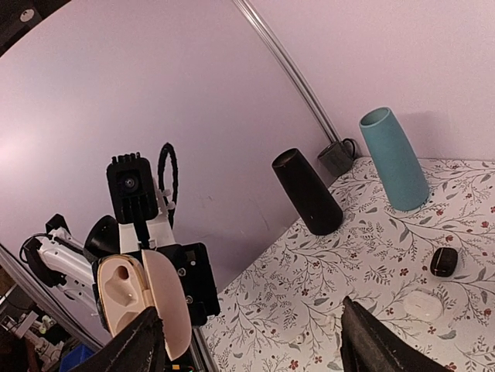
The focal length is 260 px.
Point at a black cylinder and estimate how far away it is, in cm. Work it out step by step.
Location: (319, 209)
Opposite edges: (283, 152), (332, 231)
Apparent size = √((332 - 283)² + (231 - 152)²) = 93 px
Physical size ≈ 22.4 cm
Distance from the camera = focal length × physical size / apparent size = 260 × 22.4 / 93 = 62.6 cm
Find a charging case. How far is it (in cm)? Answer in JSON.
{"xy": [131, 286], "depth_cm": 10.7}
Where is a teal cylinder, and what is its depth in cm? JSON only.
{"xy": [392, 154], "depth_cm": 44.2}
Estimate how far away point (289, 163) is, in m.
0.56
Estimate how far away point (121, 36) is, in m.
0.59
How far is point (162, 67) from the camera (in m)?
0.65
